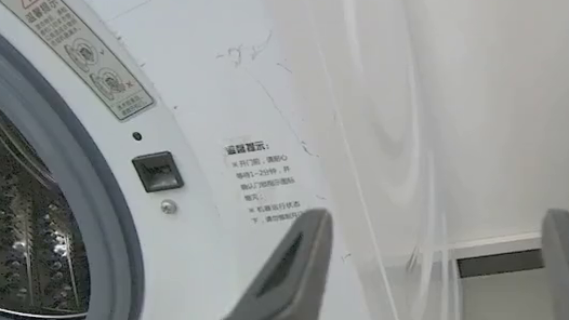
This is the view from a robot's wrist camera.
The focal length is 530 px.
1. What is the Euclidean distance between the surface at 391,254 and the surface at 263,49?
20.0 cm
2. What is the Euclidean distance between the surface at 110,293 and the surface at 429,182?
42.2 cm
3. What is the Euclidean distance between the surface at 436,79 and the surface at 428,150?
11.7 cm
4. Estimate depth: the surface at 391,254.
39.1 cm
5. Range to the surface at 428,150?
70.4 cm
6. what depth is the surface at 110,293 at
37.5 cm
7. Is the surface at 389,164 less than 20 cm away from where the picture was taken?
no
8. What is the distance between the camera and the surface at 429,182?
67.2 cm
